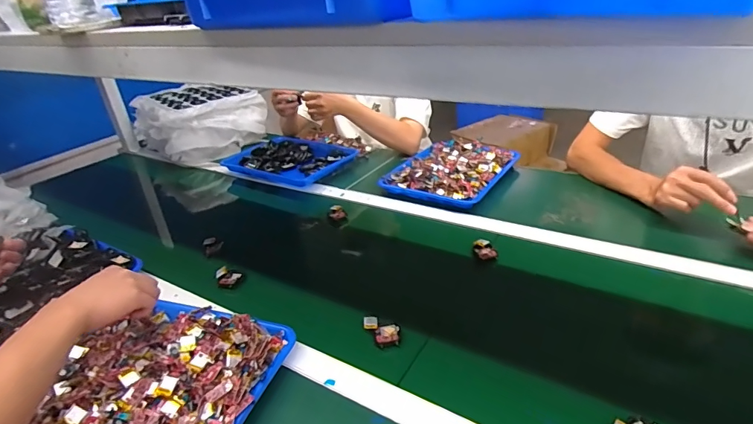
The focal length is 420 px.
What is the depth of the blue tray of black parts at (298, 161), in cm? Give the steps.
Edges: (220, 163), (358, 152)
Real size ≈ 38.8 cm
Size in pixels = √((358 - 220)² + (163 - 152)²) = 138 px
Depth = focal length × real size / size in pixels = 420 × 38.8 / 138 = 118.1 cm
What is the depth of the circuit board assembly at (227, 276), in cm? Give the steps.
Edges: (215, 277), (243, 277)
Real size ≈ 5.2 cm
Size in pixels = 243 - 215 = 28 px
Depth = focal length × real size / size in pixels = 420 × 5.2 / 28 = 78.0 cm
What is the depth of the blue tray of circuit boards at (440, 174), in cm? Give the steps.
Edges: (379, 185), (519, 154)
Real size ≈ 34.8 cm
Size in pixels = √((519 - 379)² + (185 - 154)²) = 143 px
Depth = focal length × real size / size in pixels = 420 × 34.8 / 143 = 102.2 cm
